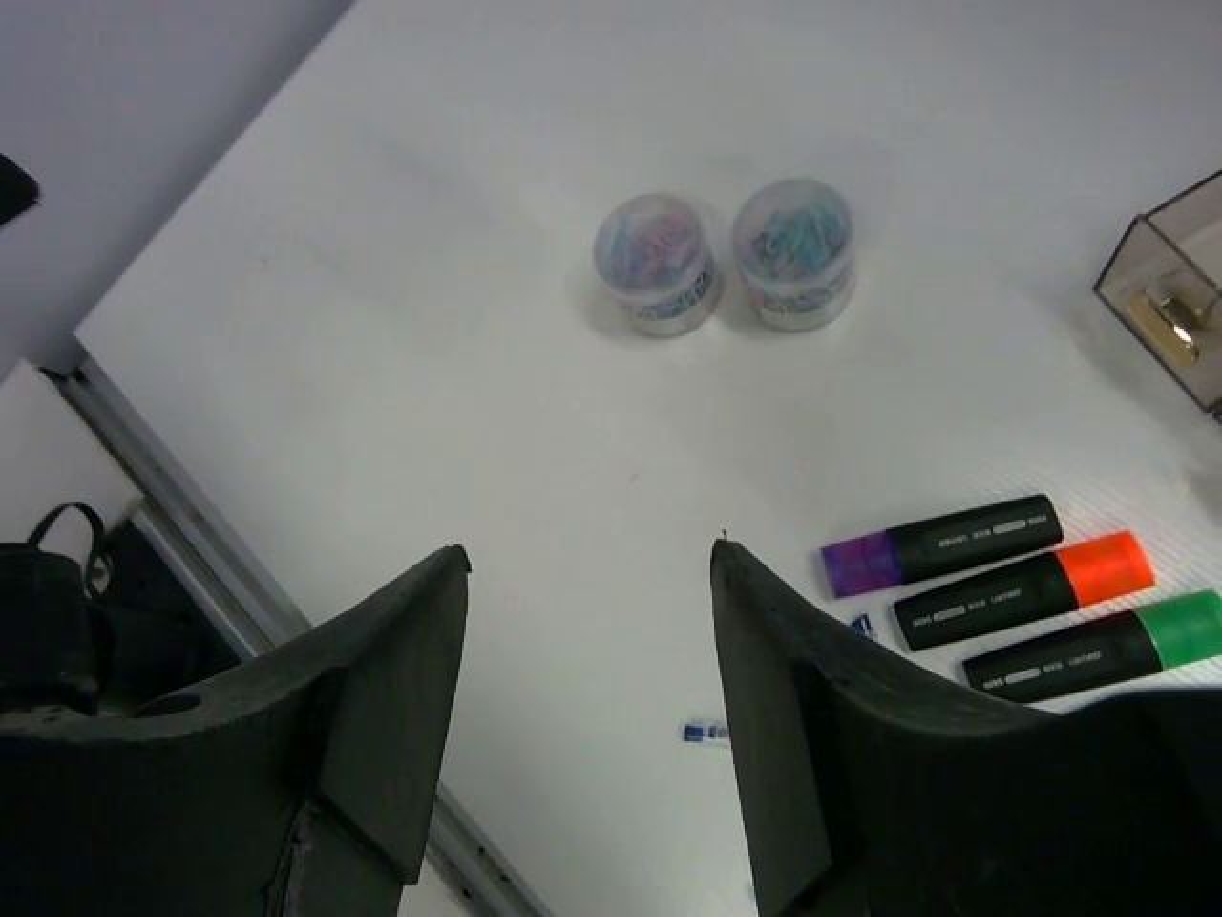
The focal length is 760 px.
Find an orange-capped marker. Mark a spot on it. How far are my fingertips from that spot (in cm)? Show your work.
Where the fingertips would meet: at (588, 561), depth ≈ 14.9 cm
Orange-capped marker: at (1083, 574), depth ≈ 32.0 cm
Forward = object depth - fingertip depth = 32.0 - 14.9 = 17.1 cm
Right of the fingertips ≈ 20.6 cm
Down from the fingertips ≈ 2.8 cm
Straight-line distance = √(forward² + right² + down²) = √(17.1² + 20.6² + 2.8²) = 26.9 cm
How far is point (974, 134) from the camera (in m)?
0.401
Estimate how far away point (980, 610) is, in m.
0.329
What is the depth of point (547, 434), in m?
0.427
